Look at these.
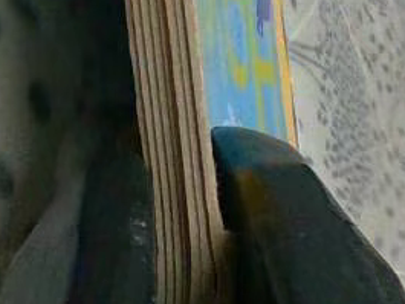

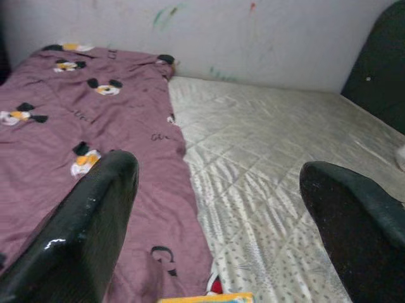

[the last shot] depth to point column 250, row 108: 118.4cm
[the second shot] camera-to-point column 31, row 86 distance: 91.5cm
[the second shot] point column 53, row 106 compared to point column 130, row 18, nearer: point column 53, row 106
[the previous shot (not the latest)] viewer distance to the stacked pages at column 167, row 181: 7.5cm
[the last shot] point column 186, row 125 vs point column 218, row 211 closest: point column 218, row 211
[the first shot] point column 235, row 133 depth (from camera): 8.6cm
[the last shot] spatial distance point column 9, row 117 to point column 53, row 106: 12.6cm
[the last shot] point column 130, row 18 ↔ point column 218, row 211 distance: 104.4cm
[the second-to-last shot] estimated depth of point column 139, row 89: 7.8cm
